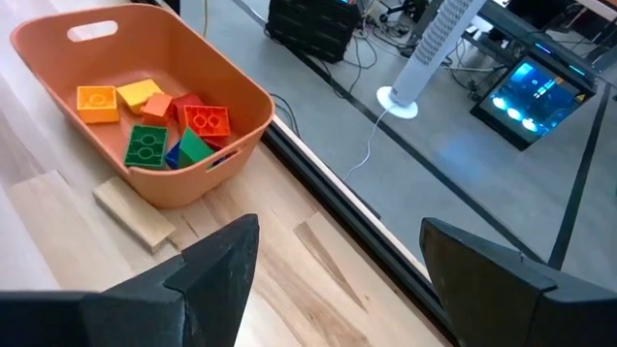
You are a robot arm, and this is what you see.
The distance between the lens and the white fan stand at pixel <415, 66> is 1844 mm.
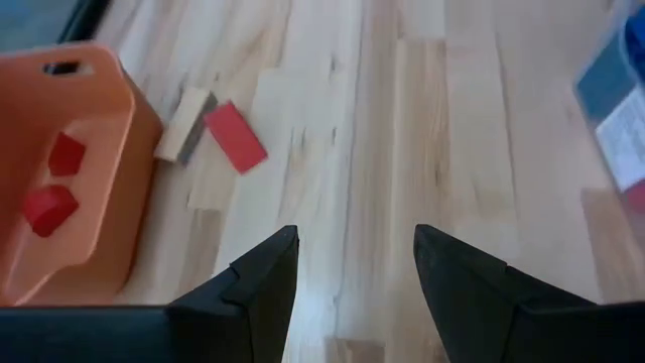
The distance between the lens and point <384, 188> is 253 mm.
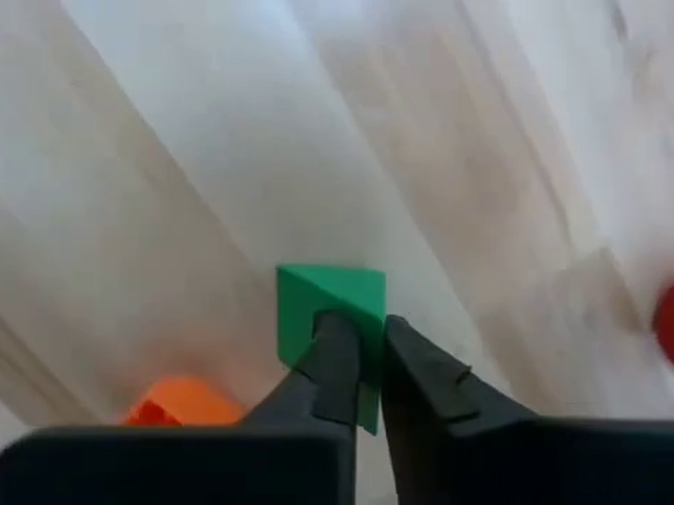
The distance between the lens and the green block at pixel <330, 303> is 107 mm.
